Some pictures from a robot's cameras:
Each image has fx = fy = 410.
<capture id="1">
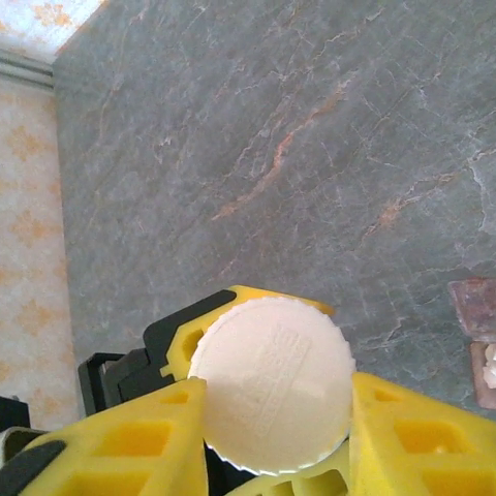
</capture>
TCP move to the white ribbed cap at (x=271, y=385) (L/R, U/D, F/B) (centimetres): left: 0.3, up: 0.2, forward: 0.1
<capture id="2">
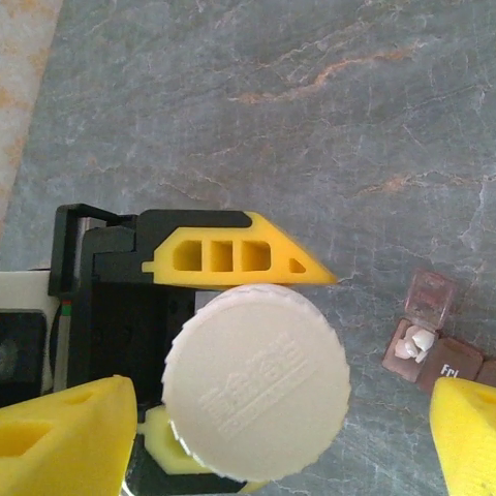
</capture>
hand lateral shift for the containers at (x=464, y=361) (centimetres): right: 11.2
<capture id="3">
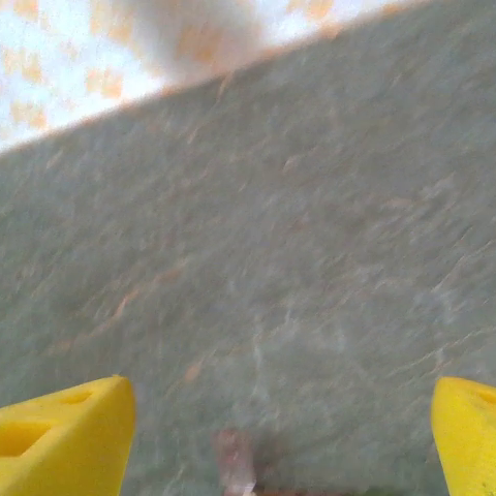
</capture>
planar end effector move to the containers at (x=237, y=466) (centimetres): left: 2.9, down: 17.3
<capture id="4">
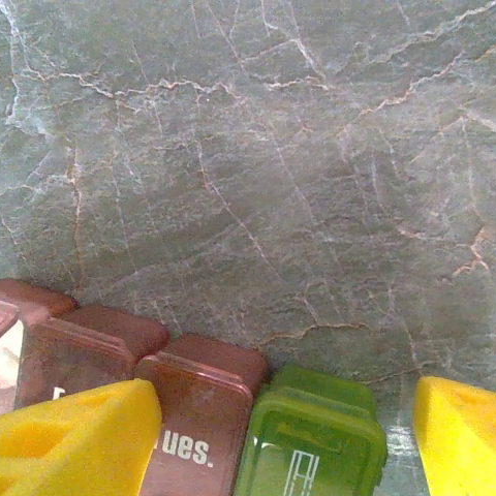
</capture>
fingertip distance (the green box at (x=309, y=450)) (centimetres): 1.3
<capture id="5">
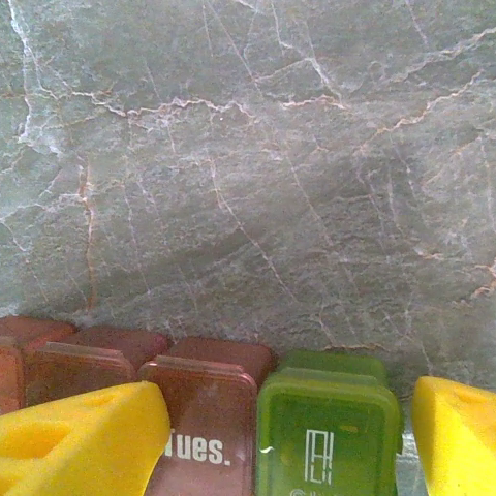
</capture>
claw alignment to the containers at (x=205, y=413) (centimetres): left: 1.8, down: 0.1
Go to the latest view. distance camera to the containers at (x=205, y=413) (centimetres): 9.1
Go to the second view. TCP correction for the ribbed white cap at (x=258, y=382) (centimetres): left: 0.5, up: 0.8
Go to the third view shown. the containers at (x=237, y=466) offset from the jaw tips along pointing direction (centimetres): 10.4
